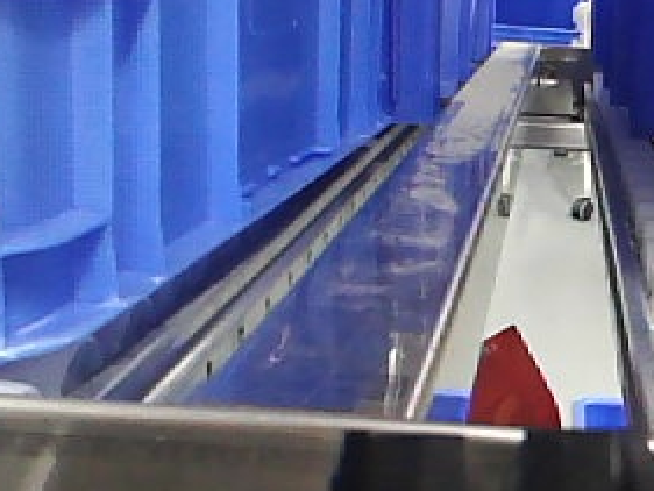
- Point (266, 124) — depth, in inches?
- 16.7 inches
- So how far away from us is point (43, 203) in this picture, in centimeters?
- 27.0 centimeters
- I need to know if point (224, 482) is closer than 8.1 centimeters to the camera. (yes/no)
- no
